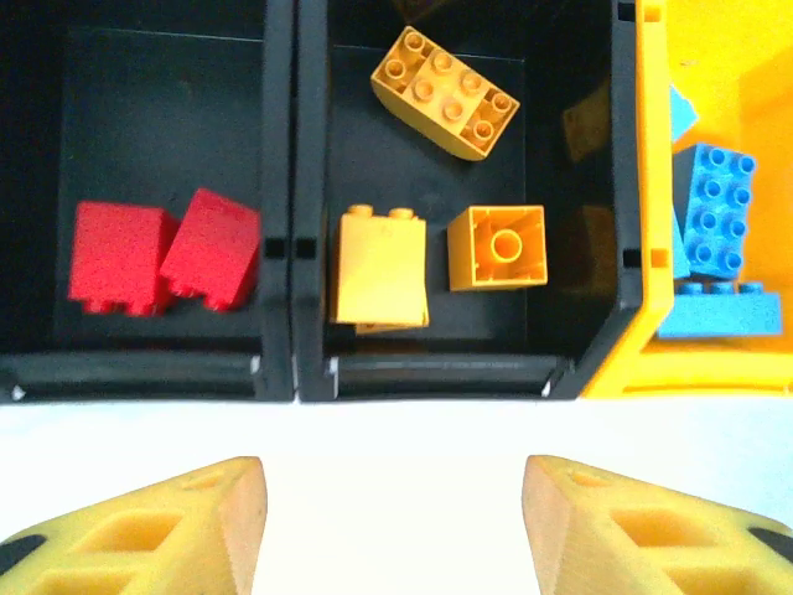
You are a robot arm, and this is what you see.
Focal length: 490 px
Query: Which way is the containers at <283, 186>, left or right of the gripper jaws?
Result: Left, I think.
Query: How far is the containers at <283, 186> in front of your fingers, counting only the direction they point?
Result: That'd be 88 mm.
